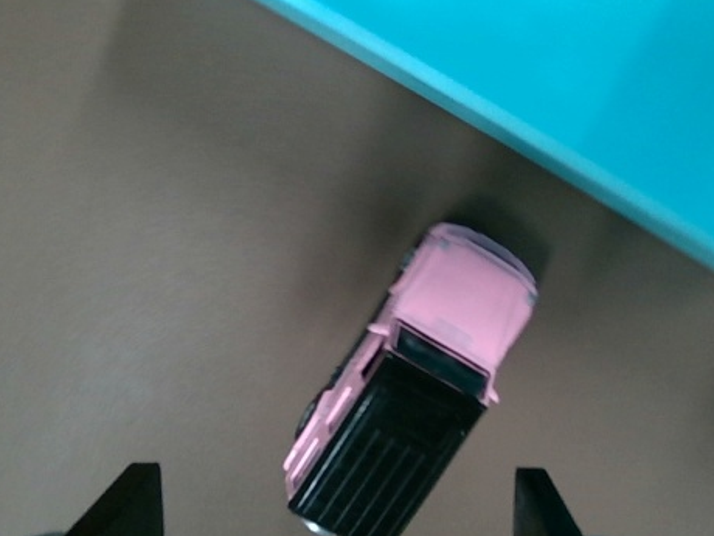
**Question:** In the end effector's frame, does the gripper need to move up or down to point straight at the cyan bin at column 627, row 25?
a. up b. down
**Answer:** a. up

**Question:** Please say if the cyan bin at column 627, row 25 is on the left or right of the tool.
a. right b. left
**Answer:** a. right

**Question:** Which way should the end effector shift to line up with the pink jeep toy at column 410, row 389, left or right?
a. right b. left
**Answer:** a. right

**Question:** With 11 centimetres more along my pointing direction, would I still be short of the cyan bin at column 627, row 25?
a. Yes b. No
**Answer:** b. No

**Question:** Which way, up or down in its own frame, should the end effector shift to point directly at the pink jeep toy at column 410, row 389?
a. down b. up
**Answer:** b. up

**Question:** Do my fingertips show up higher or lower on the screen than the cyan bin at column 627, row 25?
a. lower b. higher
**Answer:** a. lower

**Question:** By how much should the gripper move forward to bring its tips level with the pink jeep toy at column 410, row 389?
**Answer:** 1.0 centimetres

